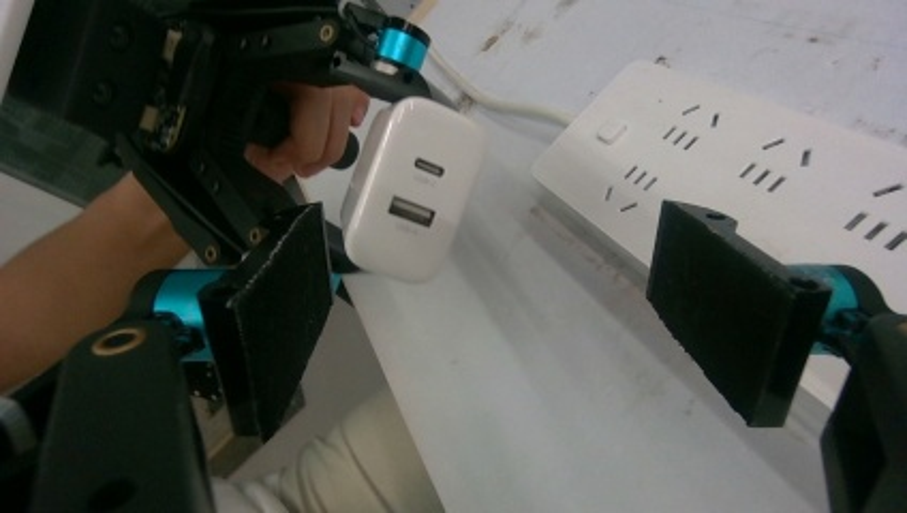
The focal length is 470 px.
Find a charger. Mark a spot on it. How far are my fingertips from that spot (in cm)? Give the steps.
Where the fingertips would meet: at (489, 283), depth ≈ 11.2 cm
Charger: at (413, 201), depth ≈ 12.1 cm
Forward = object depth - fingertip depth = 12.1 - 11.2 = 0.9 cm
Right of the fingertips ≈ -1.9 cm
Down from the fingertips ≈ -2.1 cm
Distance = sqrt(forward^2 + right^2 + down^2) = sqrt(0.9^2 + (-1.9)^2 + (-2.1)^2) = 3.0 cm
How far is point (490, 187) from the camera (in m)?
0.32
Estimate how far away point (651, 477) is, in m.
0.19
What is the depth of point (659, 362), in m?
0.20
